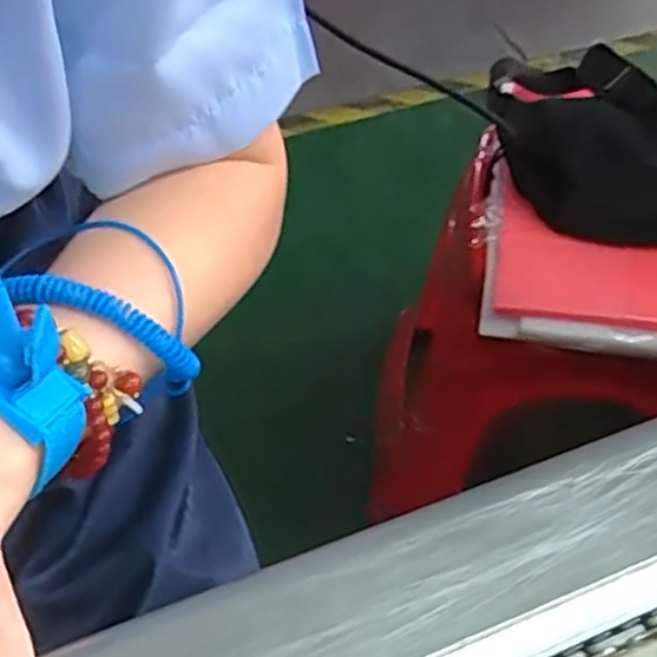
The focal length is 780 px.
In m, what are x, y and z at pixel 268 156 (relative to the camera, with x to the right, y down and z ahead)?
(-0.026, -0.074, 0.348)

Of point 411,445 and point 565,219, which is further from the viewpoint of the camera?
point 411,445

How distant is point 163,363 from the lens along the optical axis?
0.276m

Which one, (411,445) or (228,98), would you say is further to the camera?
(411,445)

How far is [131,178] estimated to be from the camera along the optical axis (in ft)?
1.003

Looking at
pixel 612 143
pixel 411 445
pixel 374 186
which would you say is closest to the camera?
pixel 612 143

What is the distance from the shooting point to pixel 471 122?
1.393 m

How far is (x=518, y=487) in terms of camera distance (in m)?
0.209

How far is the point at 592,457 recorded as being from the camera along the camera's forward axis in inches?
8.43

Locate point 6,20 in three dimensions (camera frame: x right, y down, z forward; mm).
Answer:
(-93, -88, 238)

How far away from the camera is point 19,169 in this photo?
27.3 centimetres

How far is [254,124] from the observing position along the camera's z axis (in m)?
0.325

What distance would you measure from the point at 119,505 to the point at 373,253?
3.708 feet

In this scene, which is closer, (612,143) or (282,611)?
(282,611)

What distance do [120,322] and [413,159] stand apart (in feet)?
4.084

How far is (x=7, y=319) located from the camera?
0.228 m

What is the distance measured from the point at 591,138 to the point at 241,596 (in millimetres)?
555

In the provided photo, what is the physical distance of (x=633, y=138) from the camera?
61.7 centimetres

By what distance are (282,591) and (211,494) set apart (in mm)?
248

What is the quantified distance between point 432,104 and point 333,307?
0.447 meters

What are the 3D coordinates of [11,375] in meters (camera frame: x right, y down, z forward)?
(-0.089, 0.014, 0.223)

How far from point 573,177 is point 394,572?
1.710 ft

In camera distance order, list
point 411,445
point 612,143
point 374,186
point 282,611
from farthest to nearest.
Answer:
point 374,186, point 411,445, point 612,143, point 282,611
